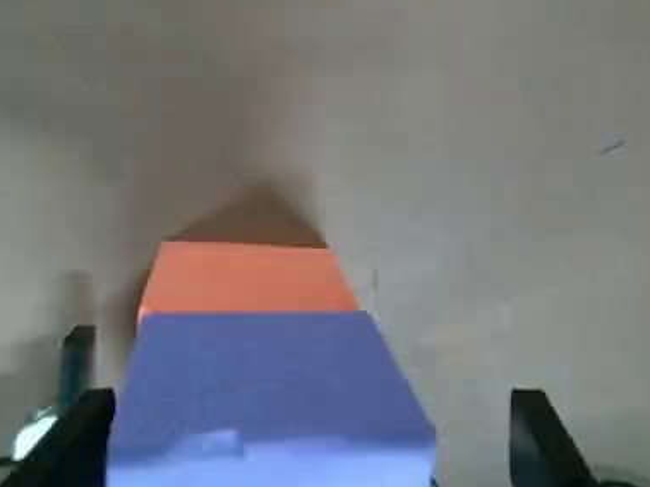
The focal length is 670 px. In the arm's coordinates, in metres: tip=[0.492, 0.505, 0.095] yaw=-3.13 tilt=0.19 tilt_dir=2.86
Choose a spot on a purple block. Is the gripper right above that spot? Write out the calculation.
Purple block: at (270, 398)
Where the gripper would land: (319, 394)
Gap right in the picture ≈ -0.013 m
Gap up in the picture ≈ 0.019 m
Picture right, in the arm's axes = (cos(yaw), sin(yaw)) = (cos(-3.13), sin(-3.13)) = (-1.000, -0.012)
Picture up, in the arm's axes = (-sin(yaw), cos(yaw)) = (0.012, -1.000)
Move = gap right × picture right + gap up × picture up = -0.013 × (-1.000, -0.012) + 0.019 × (0.012, -1.000) = (0.013, -0.019) m
Goal = tip + move = (0.492, 0.505) + (0.013, -0.019) = (0.505, 0.486) m
Distance to move = √(0.013² + (-0.019)²) = 0.023 m
Lined up (within 0.02 m)? 0.023 ≥ 0.02, so no
